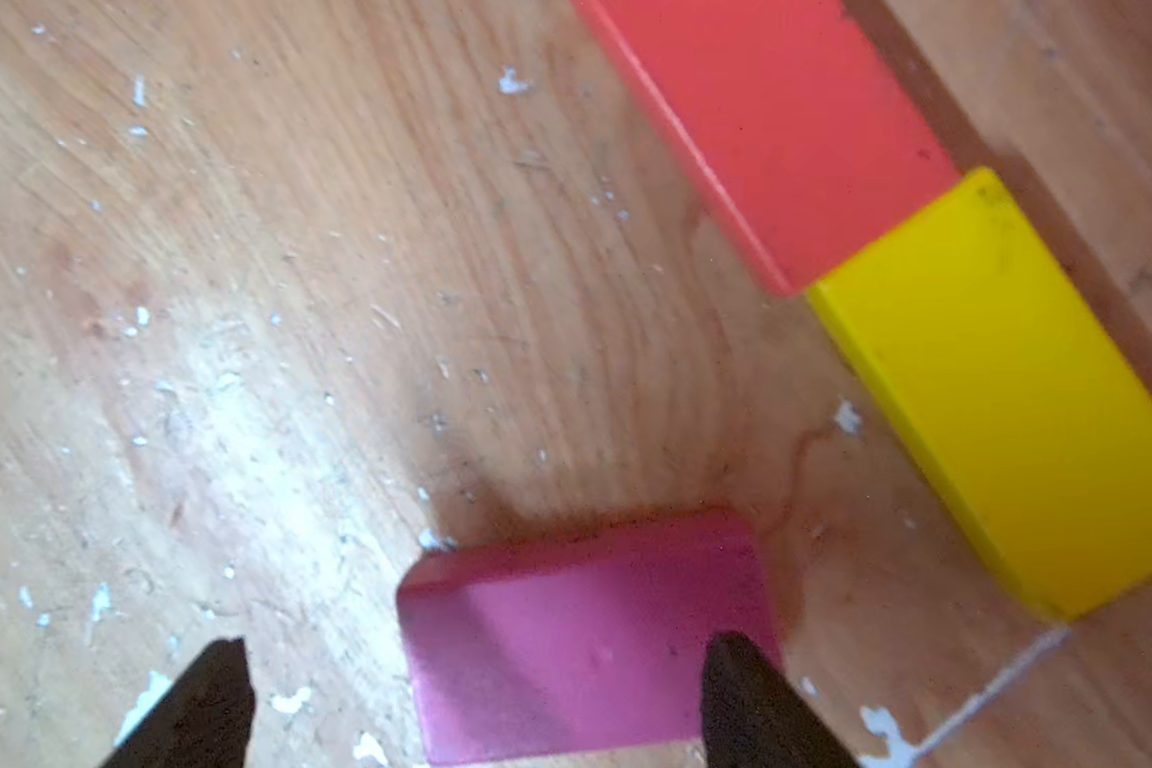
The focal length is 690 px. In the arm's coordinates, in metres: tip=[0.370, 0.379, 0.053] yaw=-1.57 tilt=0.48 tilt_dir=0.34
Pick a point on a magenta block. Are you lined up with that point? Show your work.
Magenta block: pixel (557, 637)
Going straight down, the gripper lands at: (504, 614)
Gap right in the image ~ 0.009 m
Gap up in the image ~ -0.003 m
Image right, in the arm's axes = (cos(yaw), sin(yaw)) = (cos(-1.57), sin(-1.57)) = (0.001, -1.000)
Image up, in the arm's axes = (-sin(yaw), cos(yaw)) = (1.000, 0.001)
Move = gap right * image right + gap up * image up = 0.009 * (0.001, -1.000) + (-0.003) * (1.000, 0.001) = (-0.003, -0.009) m
New position = tip + move = (0.370, 0.379) + (-0.003, -0.009) = (0.367, 0.370) m
Distance to move = sqrt((-0.003)**2 + (-0.009)**2) = 0.009 m
Lined up (within 0.02 m)? 0.009 < 0.02, so yes
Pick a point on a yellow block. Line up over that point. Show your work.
Yellow block: pixel (1054, 459)
Going straight down, the gripper lands at: (504, 614)
Gap right in the image ~ 0.081 m
Gap up in the image ~ 0.028 m
Image right, in the arm's axes = (cos(yaw), sin(yaw)) = (cos(-1.57), sin(-1.57)) = (0.001, -1.000)
Image up, in the arm's axes = (-sin(yaw), cos(yaw)) = (1.000, 0.001)
Move = gap right * image right + gap up * image up = 0.081 * (0.001, -1.000) + 0.028 * (1.000, 0.001) = (0.028, -0.081) m
New position = tip + move = (0.370, 0.379) + (0.028, -0.081) = (0.398, 0.298) m
Distance to move = sqrt(0.028**2 + (-0.081)**2) = 0.086 m
Lined up already (within 0.02 m)? 0.086 >= 0.02, so no
